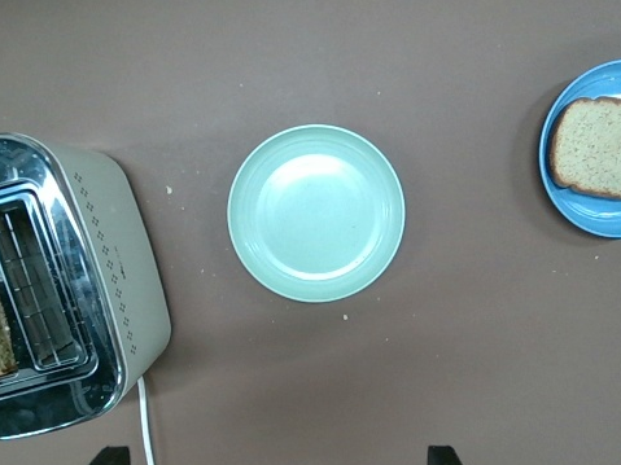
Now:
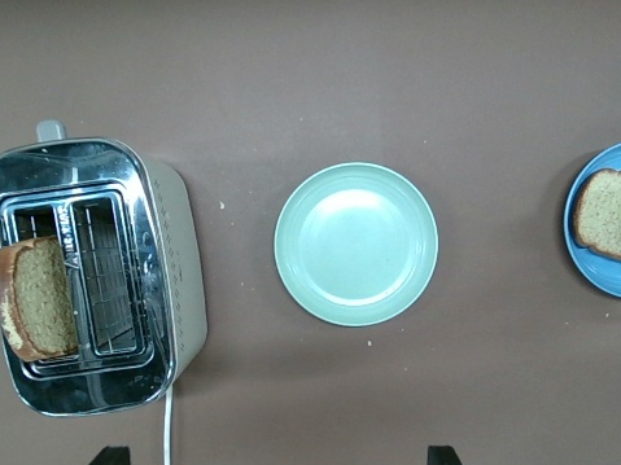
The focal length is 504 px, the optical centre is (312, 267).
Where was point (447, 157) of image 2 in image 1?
[406, 107]
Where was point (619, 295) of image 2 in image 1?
[607, 235]
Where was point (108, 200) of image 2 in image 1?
[21, 202]
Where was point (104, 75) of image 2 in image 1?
[21, 63]
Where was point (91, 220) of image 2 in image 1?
[14, 226]
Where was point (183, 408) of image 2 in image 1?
[159, 407]
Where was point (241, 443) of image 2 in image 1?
[225, 435]
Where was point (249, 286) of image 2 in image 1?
[210, 272]
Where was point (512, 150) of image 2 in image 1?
[476, 91]
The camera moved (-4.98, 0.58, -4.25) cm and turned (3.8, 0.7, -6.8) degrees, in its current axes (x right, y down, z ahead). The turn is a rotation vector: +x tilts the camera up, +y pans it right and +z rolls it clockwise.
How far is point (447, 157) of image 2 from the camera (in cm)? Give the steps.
Match in image 1: (406, 107)
Lens distortion: small
Corrected for the turn = (406, 107) rotated by (-3.8, -0.7, 6.8) degrees = (414, 155)
Parallax in x = 414 − 447 = -33 px
Pixels from centre = 414 − 312 = 102 px
Depth = (focal length × move right − pixels from centre × move ahead) / parallax = (504 × (-4.98) − 102 × (-4.25)) / (-33) = (-2509.92 − (-433.5)) / (-33) = -2076.42 / (-33) = 62.9 cm
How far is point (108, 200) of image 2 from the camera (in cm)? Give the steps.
Match in image 1: (21, 202)
Lens distortion: small
Corrected for the turn = (21, 202) rotated by (-3.8, -0.7, 6.8) degrees = (23, 201)
Parallax in x = 23 − 108 = -85 px
Pixels from centre = 23 − 312 = -289 px
Depth = (focal length × move right − pixels from centre × move ahead) / parallax = (504 × (-4.98) − (-289) × (-4.25)) / (-85) = (-2509.92 − 1228.25) / (-85) = -3738.17 / (-85) = 44.0 cm
